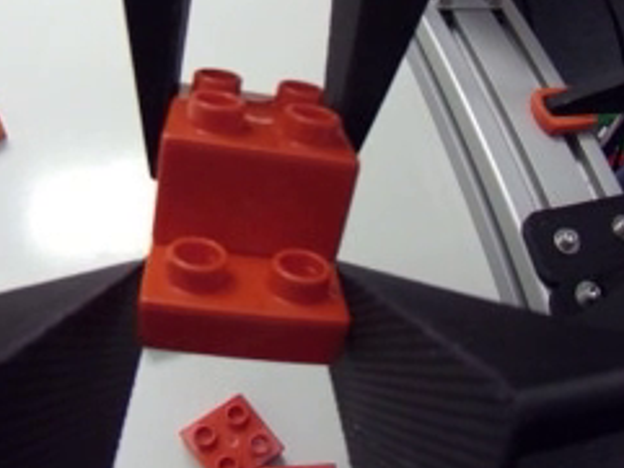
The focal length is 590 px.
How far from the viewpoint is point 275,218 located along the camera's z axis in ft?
0.306

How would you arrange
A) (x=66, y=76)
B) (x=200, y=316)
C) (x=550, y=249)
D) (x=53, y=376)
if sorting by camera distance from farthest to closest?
(x=66, y=76)
(x=550, y=249)
(x=200, y=316)
(x=53, y=376)

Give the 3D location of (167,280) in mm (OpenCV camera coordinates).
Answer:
(-21, 7, 86)

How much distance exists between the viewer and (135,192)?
303 mm

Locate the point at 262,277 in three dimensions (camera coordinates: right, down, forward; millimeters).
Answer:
(-8, 7, 92)

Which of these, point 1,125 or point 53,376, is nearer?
point 53,376

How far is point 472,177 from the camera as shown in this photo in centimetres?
31.9

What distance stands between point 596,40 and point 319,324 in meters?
1.730

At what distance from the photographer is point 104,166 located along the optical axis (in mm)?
309

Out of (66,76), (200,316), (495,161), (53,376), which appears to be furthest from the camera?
(66,76)

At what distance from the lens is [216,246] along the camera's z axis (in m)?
0.088

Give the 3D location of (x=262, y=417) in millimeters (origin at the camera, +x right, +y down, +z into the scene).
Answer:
(-20, 84, 257)

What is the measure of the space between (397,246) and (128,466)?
17.2 centimetres

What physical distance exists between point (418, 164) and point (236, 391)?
164 millimetres

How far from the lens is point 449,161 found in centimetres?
34.1

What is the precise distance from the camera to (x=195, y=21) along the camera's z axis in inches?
14.70

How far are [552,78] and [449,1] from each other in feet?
0.276

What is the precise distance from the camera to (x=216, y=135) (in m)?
0.089

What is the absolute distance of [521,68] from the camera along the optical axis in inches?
13.12

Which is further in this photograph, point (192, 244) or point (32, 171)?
point (32, 171)

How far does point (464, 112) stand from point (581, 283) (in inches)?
4.57

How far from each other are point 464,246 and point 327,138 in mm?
235

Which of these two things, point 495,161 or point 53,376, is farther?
point 495,161
